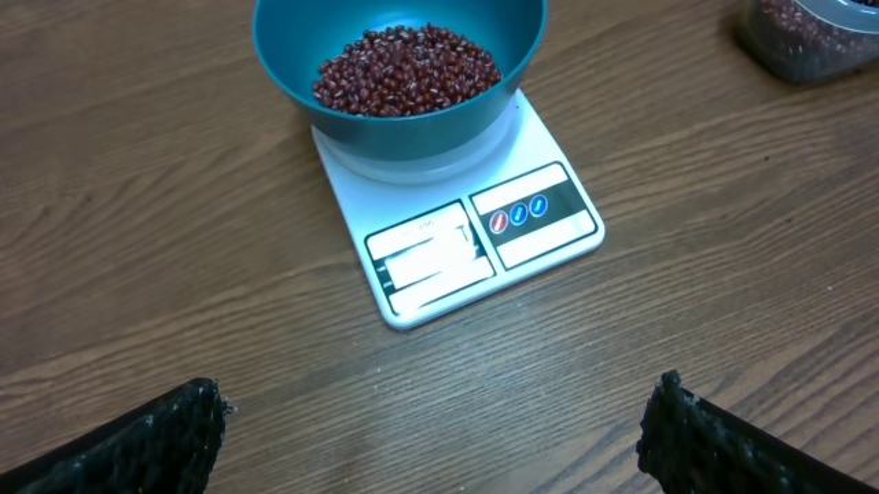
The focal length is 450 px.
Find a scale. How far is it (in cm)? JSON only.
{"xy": [469, 217], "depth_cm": 28.8}
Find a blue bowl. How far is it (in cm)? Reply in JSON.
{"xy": [304, 29], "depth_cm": 28.9}
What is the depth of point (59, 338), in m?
0.286
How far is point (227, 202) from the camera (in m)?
0.325
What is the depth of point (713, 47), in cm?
36.9
